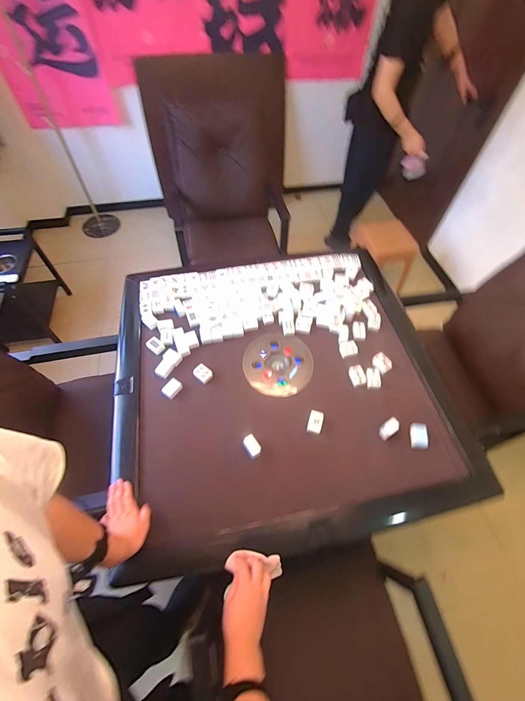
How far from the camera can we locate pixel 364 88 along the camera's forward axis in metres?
1.750

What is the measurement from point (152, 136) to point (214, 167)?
3.404ft

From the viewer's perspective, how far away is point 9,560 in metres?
0.258

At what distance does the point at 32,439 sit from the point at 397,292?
187.8 cm

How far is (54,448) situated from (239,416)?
491 mm

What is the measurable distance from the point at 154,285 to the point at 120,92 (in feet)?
5.964

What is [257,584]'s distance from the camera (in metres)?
0.614

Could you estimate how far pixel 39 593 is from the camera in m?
0.262

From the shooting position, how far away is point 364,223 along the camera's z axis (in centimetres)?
202.8

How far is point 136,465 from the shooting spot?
820 mm

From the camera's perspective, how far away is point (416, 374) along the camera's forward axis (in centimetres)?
91.7

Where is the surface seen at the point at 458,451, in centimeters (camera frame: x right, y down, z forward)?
(49.9, 25.7, 78.3)

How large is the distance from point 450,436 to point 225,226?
4.833 feet

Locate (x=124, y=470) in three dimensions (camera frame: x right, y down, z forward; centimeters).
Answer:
(-36.2, 31.5, 81.1)

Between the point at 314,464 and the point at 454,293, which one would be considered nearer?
the point at 314,464

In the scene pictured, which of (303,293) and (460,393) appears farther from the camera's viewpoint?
(460,393)

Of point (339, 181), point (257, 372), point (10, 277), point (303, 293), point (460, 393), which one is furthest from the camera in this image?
point (339, 181)

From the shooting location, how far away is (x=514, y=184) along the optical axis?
1.768 m

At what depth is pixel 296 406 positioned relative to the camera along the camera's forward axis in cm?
88.9

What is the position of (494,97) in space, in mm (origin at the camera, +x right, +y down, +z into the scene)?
(1371, -1493, 1822)

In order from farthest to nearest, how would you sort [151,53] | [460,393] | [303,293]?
1. [151,53]
2. [460,393]
3. [303,293]

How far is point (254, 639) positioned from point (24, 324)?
1.966 m

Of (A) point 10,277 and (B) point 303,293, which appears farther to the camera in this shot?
(A) point 10,277
